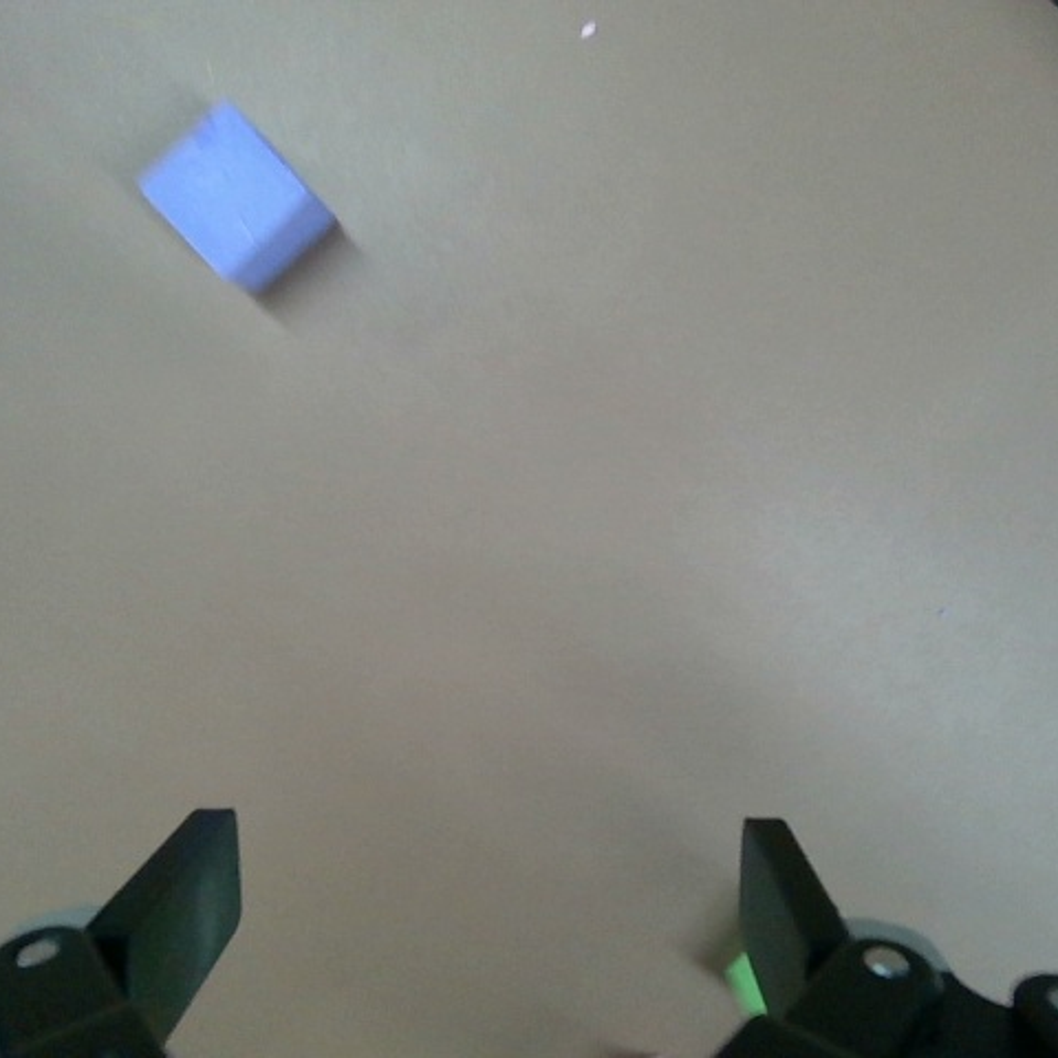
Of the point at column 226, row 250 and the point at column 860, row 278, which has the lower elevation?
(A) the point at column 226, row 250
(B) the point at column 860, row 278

B

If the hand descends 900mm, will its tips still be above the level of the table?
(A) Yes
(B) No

B

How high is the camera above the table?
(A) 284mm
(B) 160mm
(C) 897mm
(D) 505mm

D

